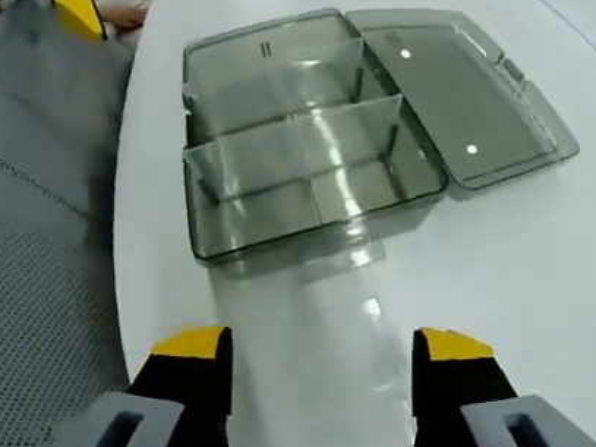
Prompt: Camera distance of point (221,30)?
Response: 10.5 inches from the camera.

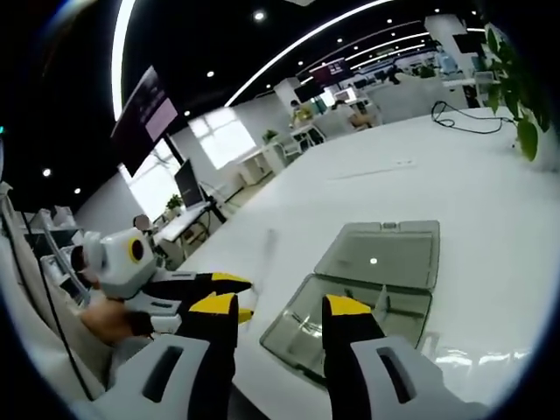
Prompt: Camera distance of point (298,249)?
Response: 14.8 inches from the camera.

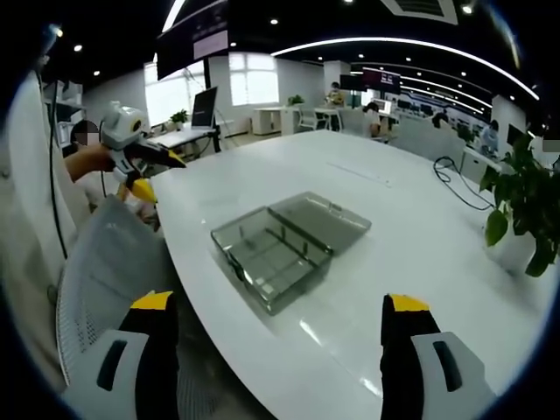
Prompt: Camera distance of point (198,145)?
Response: 94.4 inches from the camera.

